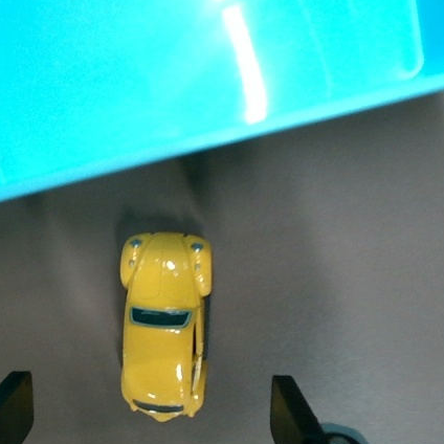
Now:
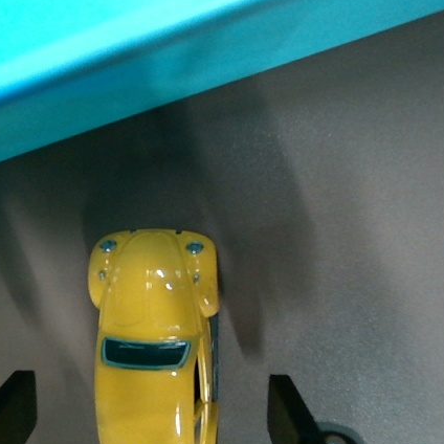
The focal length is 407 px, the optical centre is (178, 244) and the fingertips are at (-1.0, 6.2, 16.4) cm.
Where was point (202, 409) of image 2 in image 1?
[197, 360]
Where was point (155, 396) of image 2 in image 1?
[165, 347]
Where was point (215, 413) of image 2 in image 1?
[205, 367]
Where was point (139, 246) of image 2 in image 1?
[158, 244]
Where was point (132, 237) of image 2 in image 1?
[152, 237]
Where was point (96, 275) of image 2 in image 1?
[127, 264]
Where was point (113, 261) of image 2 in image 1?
[139, 253]
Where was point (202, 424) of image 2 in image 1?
[195, 372]
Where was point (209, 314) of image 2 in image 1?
[205, 294]
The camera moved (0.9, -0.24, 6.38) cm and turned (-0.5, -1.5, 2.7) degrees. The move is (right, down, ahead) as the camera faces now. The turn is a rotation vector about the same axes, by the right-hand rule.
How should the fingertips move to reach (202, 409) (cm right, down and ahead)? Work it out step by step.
Same point in image 1: (197, 360)
Lens distortion: small
Corrected for the turn = (197, 360) rotated by (0.5, 1.5, -2.7) degrees = (213, 355)
Disparity in y = 355 − 409 = -54 px
Pixels from centre = 355 − 244 = 111 px
Depth = (focal length × move down − pixels from centre × move ahead) / disparity = (407 × (-0.24) − 111 × 6.38) / (-54) = (-97.68 − 708.18) / (-54) = -805.86 / (-54) = 14.9 cm
Right of the camera = (x − centre x) × depth / focal length = (202 − 178) × 14.9 / 407 = 0.9 cm
Down from the camera = (y − centre y) × depth / focal length = (409 − 244) × 14.9 / 407 = 6.0 cm
From the fingertips = (right, down, depth) − fingertips = (0.9, 6.0, 14.9) − (-1.0, 6.2, 16.4) = (1.9, -0.2, -1.5) cm
Is that point where the fingertips would close? yes
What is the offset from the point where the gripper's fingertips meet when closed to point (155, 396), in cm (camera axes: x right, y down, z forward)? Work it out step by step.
Same point in image 1: (165, 347)
Lens distortion: small
Corrected for the turn = (165, 347) rotated by (0.5, 1.5, -2.7) degrees = (180, 343)
Disparity in y = 343 − 396 = -53 px
Pixels from centre = 343 − 244 = 99 px
Depth = (focal length × move down − pixels from centre × move ahead) / disparity = (407 × (-0.24) − 99 × 6.38) / (-53) = (-97.68 − 631.62) / (-53) = -729.3 / (-53) = 13.8 cm
Right of the camera = (x − centre x) × depth / focal length = (155 − 178) × 13.8 / 407 = -0.8 cm
Down from the camera = (y − centre y) × depth / focal length = (396 − 244) × 13.8 / 407 = 5.2 cm
From the fingertips = (right, down, depth) − fingertips = (-0.8, 5.2, 13.8) − (-1.0, 6.2, 16.4) = (0.2, -1.0, -2.6) cm
Is that point where the fingertips would close? maybe
